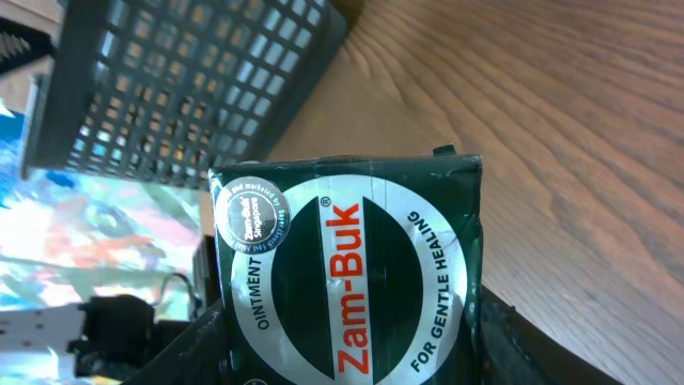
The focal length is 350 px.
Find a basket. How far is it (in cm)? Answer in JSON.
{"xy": [169, 97], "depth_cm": 42.0}
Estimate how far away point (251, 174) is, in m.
0.076
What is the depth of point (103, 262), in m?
0.980
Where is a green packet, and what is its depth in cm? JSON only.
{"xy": [350, 231], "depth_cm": 7.6}
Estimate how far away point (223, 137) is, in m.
0.488
